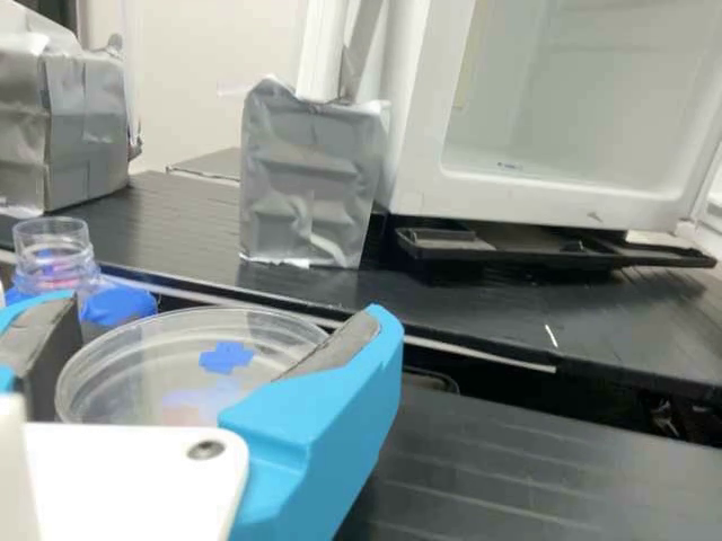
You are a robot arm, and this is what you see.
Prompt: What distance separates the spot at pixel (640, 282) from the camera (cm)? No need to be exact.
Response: 44cm

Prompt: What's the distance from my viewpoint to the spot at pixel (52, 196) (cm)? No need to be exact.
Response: 39cm

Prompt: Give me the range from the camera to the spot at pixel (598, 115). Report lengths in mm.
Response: 568mm

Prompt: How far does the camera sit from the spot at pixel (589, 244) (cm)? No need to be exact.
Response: 48cm

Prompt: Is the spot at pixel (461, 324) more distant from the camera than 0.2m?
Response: yes

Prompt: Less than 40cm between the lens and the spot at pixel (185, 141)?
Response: no

